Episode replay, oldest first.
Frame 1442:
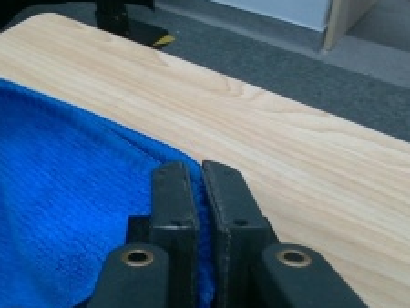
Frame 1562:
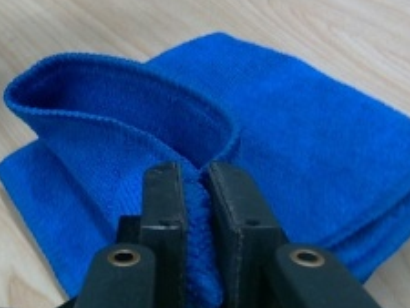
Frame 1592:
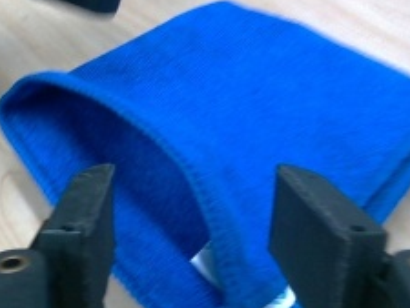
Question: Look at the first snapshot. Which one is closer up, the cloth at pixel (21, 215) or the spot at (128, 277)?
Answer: spot at (128, 277)

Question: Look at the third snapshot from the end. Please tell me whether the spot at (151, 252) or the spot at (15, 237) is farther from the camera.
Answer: spot at (15, 237)

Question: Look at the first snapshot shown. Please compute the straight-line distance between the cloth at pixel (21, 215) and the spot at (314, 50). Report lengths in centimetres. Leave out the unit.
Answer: 146.2

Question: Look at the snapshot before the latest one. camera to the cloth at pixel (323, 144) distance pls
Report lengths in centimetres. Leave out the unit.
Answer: 16.3

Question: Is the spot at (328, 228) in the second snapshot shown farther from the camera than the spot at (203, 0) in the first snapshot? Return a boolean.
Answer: false

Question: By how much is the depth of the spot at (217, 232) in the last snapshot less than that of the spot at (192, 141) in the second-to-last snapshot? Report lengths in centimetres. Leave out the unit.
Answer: 4.2

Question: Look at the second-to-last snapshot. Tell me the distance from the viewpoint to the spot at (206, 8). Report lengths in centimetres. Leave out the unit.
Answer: 29.3

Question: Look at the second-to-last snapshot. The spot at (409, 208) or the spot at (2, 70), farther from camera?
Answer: spot at (2, 70)

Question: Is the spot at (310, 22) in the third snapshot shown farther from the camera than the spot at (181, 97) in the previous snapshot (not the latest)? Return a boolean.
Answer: true

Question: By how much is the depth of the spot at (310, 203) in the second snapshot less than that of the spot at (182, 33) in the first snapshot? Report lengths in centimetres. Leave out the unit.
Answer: 143.1

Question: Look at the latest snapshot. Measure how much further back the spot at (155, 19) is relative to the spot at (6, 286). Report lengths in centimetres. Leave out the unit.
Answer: 22.0

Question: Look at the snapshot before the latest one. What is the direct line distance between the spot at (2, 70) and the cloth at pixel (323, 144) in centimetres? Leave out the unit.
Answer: 21.6

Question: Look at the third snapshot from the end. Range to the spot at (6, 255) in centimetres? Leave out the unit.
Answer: 12.5

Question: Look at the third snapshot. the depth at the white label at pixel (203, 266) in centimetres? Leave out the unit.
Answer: 13.0

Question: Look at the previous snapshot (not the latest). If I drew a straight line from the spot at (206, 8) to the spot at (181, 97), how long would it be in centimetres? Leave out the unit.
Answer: 16.9

